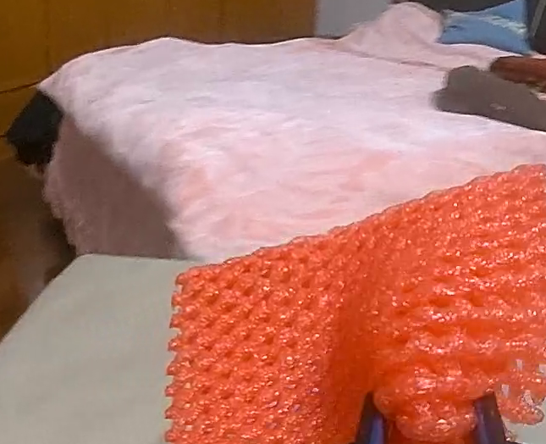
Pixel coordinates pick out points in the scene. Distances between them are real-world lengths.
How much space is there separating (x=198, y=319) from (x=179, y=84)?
115.9 cm

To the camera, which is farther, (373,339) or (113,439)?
(113,439)

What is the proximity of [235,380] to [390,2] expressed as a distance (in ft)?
10.446

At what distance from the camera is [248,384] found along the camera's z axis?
0.468ft

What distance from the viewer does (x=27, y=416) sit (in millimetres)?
349

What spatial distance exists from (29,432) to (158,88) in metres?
0.938

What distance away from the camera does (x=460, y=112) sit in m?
1.115

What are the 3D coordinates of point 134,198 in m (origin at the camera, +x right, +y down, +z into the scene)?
(-0.233, -0.041, 0.844)

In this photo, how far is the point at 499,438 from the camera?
85mm

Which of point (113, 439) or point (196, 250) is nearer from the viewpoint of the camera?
point (113, 439)

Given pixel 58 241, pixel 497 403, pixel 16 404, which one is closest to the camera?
pixel 497 403

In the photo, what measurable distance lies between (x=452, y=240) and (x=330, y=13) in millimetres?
3614

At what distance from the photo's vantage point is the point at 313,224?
0.664 meters

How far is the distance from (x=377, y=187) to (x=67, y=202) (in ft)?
3.437

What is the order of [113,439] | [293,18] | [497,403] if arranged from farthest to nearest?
[293,18] → [113,439] → [497,403]

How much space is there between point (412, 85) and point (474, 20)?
1054mm

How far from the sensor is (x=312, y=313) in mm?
147

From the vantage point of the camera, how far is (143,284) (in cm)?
50.5

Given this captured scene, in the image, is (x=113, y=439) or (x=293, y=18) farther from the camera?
(x=293, y=18)

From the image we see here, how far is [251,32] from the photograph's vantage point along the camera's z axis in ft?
10.920

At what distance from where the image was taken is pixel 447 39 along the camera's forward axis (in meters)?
2.141

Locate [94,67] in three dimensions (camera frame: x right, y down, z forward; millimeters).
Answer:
(-577, -473, 1503)

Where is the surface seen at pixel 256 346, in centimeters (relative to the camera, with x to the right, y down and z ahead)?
(-0.6, 3.5, 14.9)
